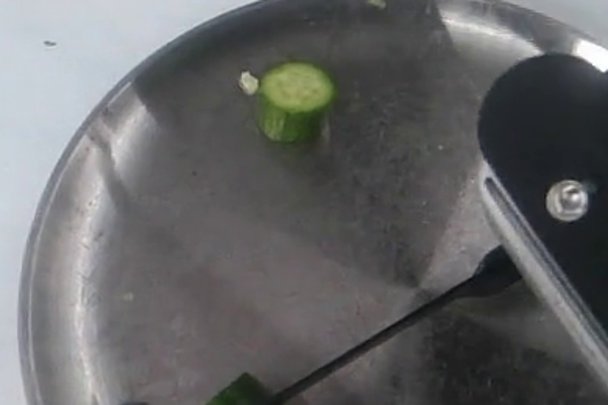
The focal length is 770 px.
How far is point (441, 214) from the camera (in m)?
0.284
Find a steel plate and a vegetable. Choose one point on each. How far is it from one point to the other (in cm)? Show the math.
Steel plate: at (201, 251), depth ≈ 26.8 cm
Vegetable: at (295, 88), depth ≈ 28.6 cm
Gap across the image ≈ 6.9 cm
Depth gap = 28.6 − 26.8 = 1.8 cm
Total distance = √(gap across the image² + depth gap²) = √(6.9² + 1.8²) = 7.1 cm
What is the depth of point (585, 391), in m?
0.254
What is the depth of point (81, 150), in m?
0.280
